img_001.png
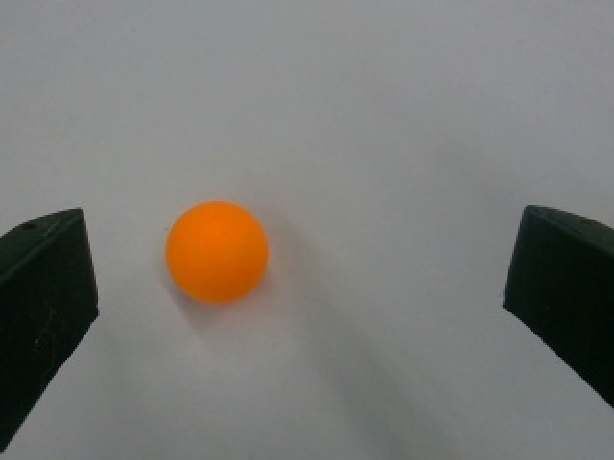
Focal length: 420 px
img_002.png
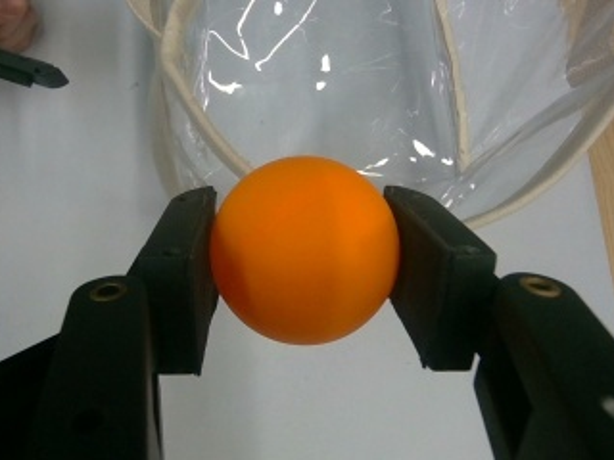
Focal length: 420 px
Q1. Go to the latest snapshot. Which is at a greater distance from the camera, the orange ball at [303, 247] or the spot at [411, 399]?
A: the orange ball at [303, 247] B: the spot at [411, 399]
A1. B: the spot at [411, 399]

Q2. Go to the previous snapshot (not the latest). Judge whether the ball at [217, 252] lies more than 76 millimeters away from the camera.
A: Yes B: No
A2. A: Yes

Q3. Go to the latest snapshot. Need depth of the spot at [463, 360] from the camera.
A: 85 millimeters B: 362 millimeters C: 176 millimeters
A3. A: 85 millimeters

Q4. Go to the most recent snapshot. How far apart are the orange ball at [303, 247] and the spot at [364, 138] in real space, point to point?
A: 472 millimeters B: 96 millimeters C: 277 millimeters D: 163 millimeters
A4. C: 277 millimeters

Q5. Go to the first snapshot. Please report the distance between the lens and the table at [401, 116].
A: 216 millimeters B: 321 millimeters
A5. A: 216 millimeters

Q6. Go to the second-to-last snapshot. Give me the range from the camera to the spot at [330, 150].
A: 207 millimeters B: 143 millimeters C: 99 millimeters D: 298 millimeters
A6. A: 207 millimeters

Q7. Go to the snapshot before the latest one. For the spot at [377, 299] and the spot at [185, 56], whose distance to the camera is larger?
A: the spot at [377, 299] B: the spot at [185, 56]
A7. B: the spot at [185, 56]

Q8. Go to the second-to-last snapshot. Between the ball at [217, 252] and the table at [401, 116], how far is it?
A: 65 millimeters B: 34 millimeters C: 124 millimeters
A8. C: 124 millimeters

